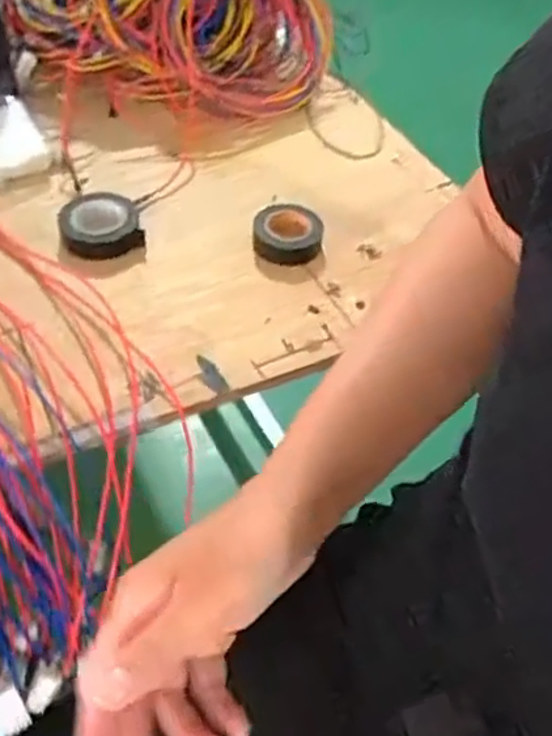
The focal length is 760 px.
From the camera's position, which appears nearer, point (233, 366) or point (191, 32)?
point (233, 366)

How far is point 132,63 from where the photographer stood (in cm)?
68.1

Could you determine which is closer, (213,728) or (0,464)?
(213,728)

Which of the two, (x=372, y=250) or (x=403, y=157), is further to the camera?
(x=403, y=157)

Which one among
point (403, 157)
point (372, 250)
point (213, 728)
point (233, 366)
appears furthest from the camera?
point (403, 157)

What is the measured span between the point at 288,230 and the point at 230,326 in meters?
0.095

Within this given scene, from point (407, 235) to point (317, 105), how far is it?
18.8cm

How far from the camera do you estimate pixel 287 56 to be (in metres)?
0.744

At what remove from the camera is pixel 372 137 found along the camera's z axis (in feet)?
2.223

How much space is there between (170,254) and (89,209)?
72 millimetres

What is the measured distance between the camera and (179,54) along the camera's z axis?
685 millimetres

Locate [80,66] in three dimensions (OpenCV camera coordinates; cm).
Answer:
(-17.6, -27.0, 67.0)

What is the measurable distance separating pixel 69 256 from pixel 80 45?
0.787 feet

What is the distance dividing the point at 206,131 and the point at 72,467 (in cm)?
35.9

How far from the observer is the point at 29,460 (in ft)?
1.468

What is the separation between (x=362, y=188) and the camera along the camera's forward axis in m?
0.641

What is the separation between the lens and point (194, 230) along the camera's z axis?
1.943 ft

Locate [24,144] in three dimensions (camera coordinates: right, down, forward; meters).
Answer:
(-0.214, -0.189, 0.629)

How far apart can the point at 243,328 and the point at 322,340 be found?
5.5 cm

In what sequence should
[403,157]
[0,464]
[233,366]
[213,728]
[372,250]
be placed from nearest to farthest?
[213,728]
[0,464]
[233,366]
[372,250]
[403,157]

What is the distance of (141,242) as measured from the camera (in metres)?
0.575

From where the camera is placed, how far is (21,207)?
60.5cm

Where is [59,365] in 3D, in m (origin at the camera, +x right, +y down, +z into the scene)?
(-0.144, -0.002, 0.494)
